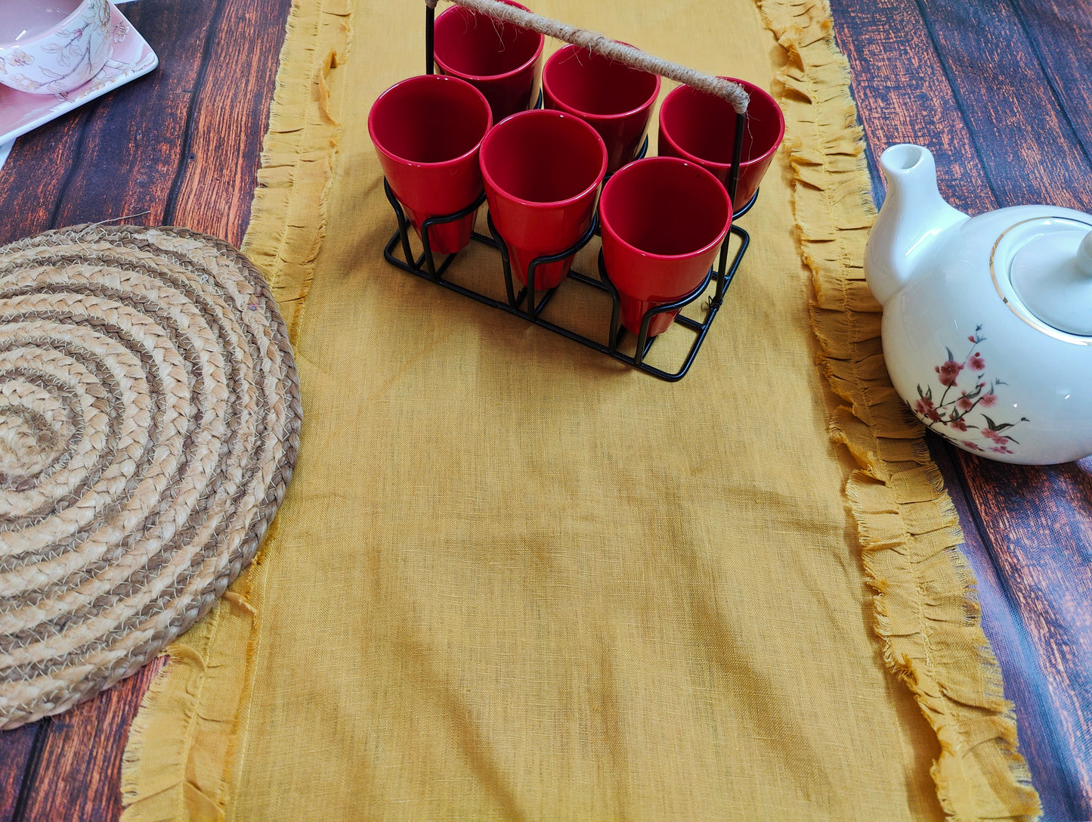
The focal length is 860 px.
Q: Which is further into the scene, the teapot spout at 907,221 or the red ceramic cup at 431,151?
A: The red ceramic cup
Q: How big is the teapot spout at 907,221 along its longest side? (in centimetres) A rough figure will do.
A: 8 cm
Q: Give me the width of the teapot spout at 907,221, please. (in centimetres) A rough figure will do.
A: 4 cm
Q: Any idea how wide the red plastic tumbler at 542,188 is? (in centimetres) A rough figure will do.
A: 6 cm
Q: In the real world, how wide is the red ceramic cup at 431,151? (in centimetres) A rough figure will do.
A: 5 cm
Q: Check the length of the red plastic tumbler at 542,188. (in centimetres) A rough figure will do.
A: 9 cm
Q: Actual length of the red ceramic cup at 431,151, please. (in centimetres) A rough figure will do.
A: 9 cm
